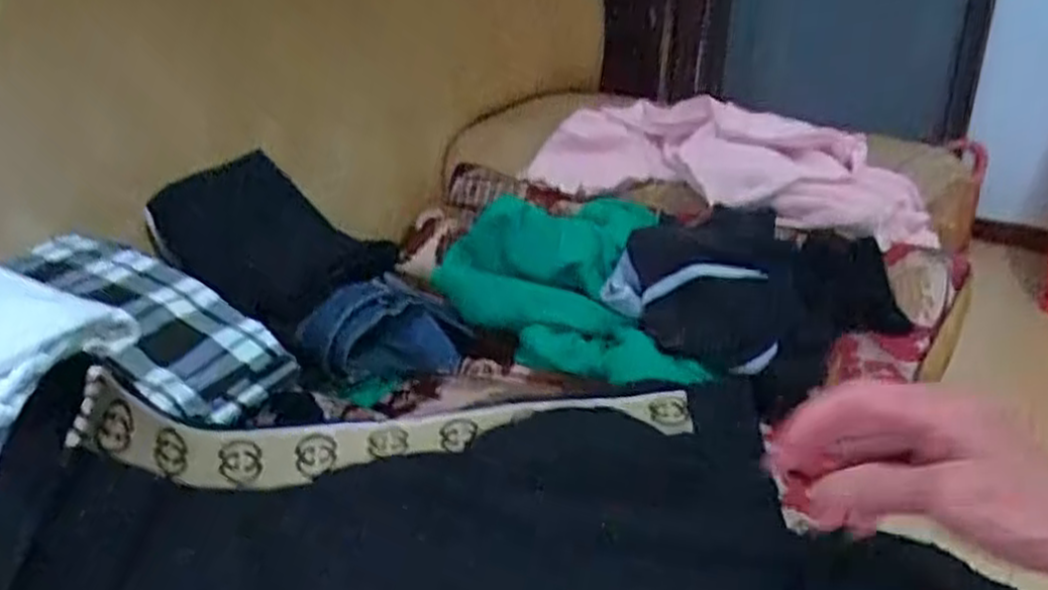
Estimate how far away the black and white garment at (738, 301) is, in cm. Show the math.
Opposite edges: (603, 301), (897, 303)
Real size ≈ 26.0 cm
Size in pixels = √((897 − 603)² + (303 − 301)²) = 294 px
Focal length ≈ 800 px
Distance = focal length × real size / size in pixels = 800 × 26.0 / 294 = 70.7 cm
